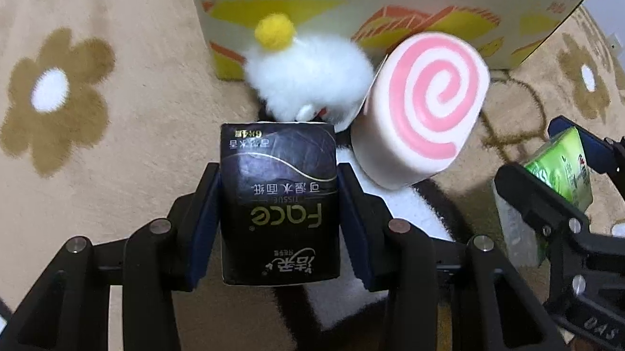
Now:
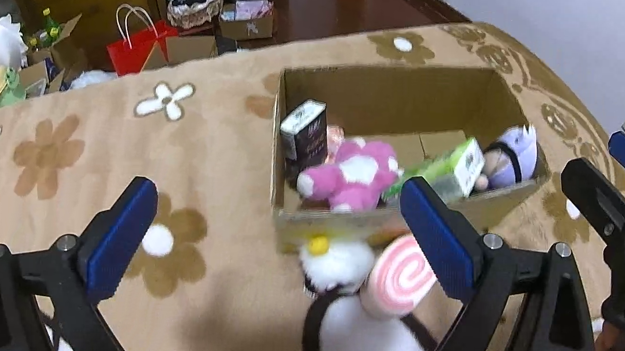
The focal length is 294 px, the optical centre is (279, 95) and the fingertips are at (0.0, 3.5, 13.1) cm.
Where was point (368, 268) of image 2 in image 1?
[366, 84]
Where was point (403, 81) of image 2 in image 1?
out of view
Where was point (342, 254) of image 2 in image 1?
[318, 49]
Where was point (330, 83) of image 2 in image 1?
out of view
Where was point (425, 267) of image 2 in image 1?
[463, 82]
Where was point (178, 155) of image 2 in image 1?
out of view
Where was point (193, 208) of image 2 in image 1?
[98, 38]
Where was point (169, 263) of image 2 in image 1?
[61, 118]
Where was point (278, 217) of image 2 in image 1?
out of view
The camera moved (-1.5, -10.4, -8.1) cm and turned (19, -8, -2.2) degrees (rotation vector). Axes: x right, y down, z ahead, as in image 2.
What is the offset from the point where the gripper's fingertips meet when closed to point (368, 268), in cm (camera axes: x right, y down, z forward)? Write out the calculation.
Match in image 1: (366, 84)
Lens distortion: too large to triangulate
Depth ~ 19.7 cm
Right of the camera ~ 7.1 cm
Down from the camera ~ 13.8 cm
From the fingertips = (right, down, depth) - fingertips = (7.1, 13.8, 19.7) - (0.0, 3.5, 13.1) = (7.1, 10.3, 6.6) cm
Would closing now pinch that exact spot? no
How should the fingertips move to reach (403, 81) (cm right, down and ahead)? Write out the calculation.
Match in image 1: out of view, so can't triangulate
Depth ~ 28.1 cm
Right of the camera ~ 12.7 cm
Down from the camera ~ -1.5 cm
From the fingertips = (right, down, depth) - fingertips = (12.7, -1.5, 28.1) - (0.0, 3.5, 13.1) = (12.7, -5.0, 15.0) cm
Would closing now pinch that exact spot? no
